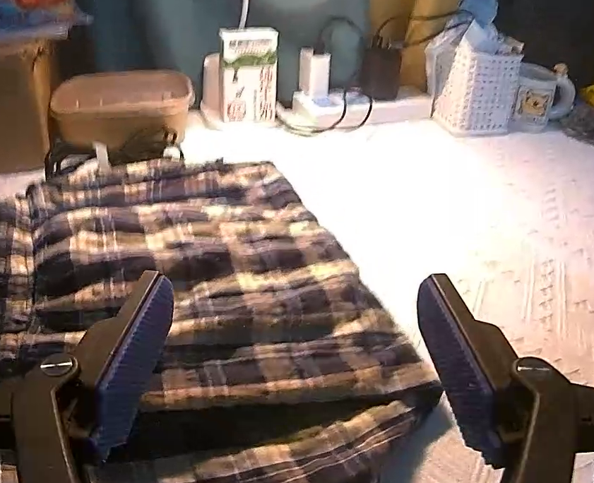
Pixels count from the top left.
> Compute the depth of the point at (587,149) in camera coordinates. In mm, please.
508 mm
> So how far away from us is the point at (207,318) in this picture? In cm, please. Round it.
21 cm
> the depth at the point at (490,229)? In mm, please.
364 mm
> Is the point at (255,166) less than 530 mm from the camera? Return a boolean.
True
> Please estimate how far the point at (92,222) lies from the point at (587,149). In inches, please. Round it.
24 in
